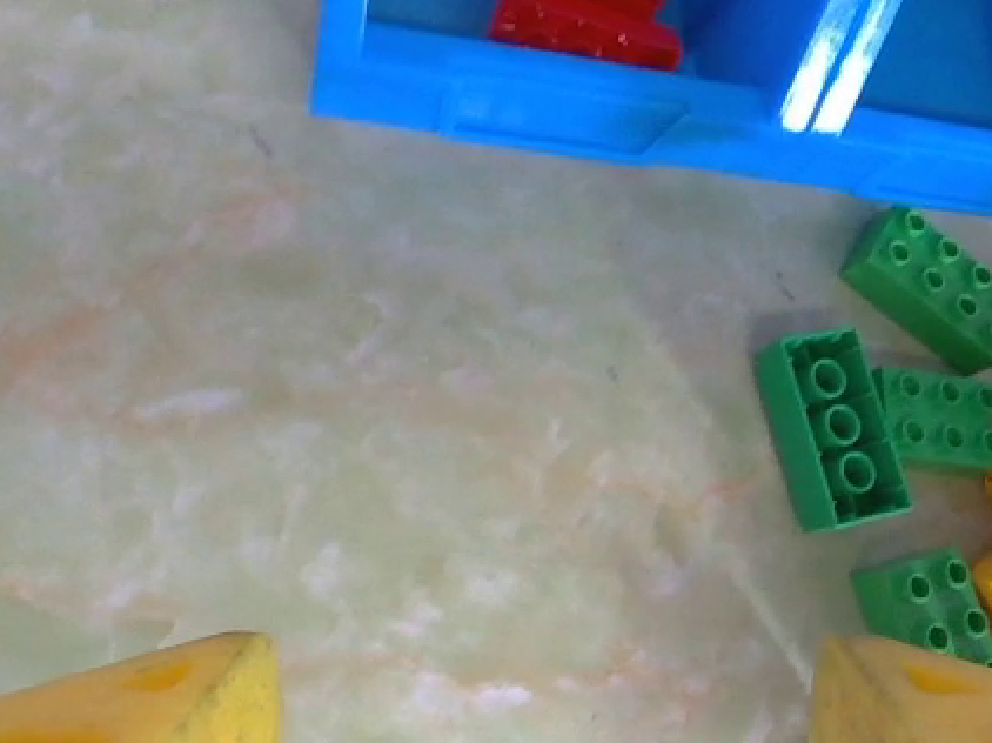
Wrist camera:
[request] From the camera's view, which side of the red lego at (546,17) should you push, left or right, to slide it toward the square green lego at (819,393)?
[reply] left
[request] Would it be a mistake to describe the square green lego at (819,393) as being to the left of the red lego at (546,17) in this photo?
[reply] yes
